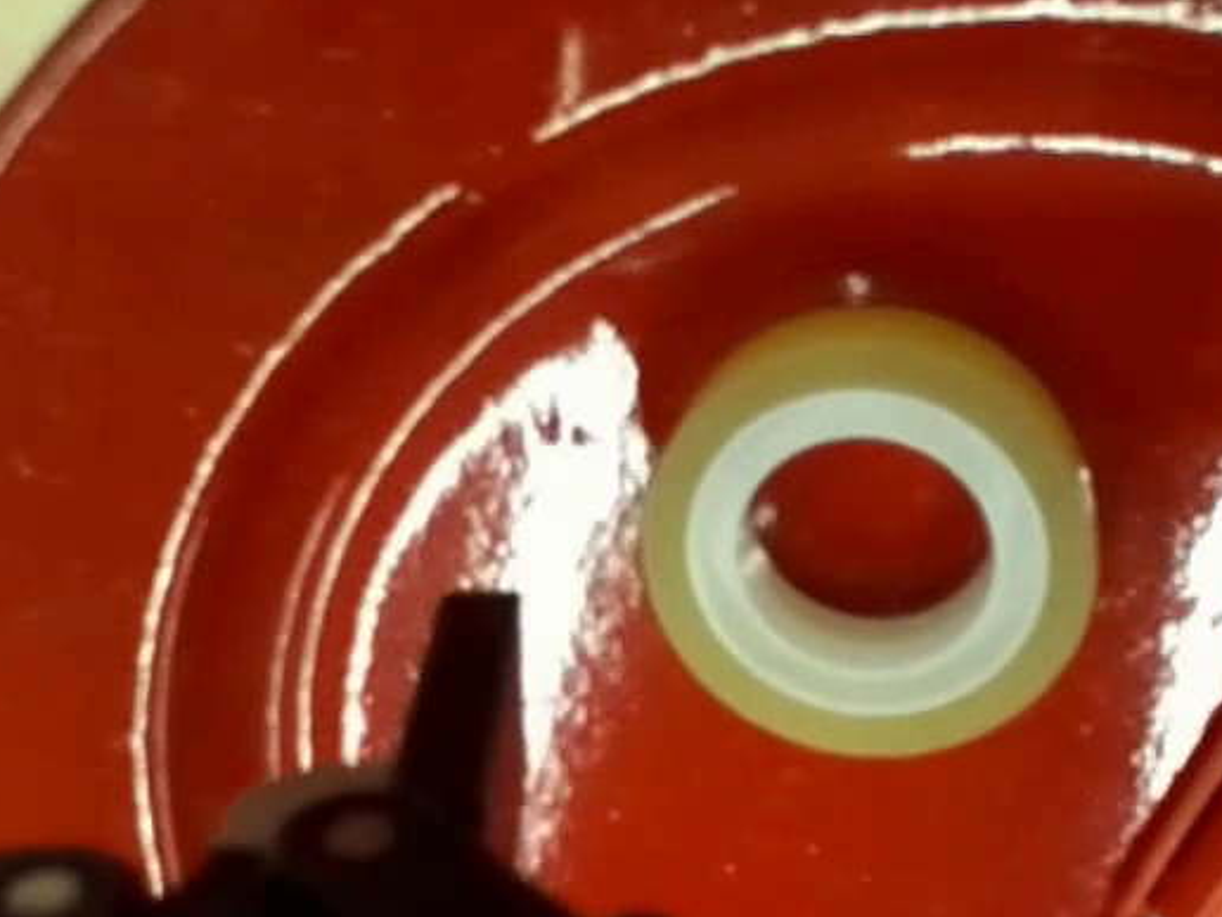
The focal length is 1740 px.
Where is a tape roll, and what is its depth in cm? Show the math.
Position in the image: (865, 685)
Opposite edges: (645, 533), (1095, 533)
Size in pixels = 1095 − 645 = 450 px
Physical size ≈ 4.5 cm
Depth = focal length × physical size / size in pixels = 1740 × 4.5 / 450 = 17.4 cm
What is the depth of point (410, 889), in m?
0.108
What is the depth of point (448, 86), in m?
0.161
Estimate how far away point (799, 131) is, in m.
0.166
